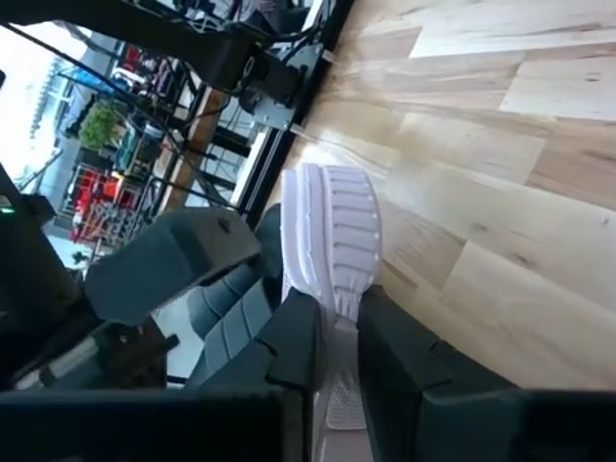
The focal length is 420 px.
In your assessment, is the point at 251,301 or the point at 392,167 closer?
the point at 251,301

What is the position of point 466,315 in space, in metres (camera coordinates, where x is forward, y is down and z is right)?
(0.265, 0.054, 0.100)

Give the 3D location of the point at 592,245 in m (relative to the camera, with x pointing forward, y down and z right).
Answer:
(0.213, 0.007, 0.146)

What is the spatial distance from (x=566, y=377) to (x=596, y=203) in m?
0.090

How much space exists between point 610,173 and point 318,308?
0.203m

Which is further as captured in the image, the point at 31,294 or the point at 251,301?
the point at 251,301

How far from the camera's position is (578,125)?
9.42 inches

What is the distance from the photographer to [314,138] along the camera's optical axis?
559 mm

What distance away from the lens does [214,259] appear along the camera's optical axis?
0.146 meters

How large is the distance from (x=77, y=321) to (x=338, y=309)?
110 millimetres

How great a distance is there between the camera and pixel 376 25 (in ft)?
1.657

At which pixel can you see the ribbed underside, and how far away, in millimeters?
(336, 225), 107 millimeters

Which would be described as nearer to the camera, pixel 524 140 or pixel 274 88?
pixel 524 140

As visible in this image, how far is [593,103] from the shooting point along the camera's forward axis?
23.6cm

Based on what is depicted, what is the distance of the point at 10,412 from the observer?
0.110 feet

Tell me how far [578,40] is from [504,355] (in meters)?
0.196

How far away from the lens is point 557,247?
228 mm

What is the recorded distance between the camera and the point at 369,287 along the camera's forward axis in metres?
0.102
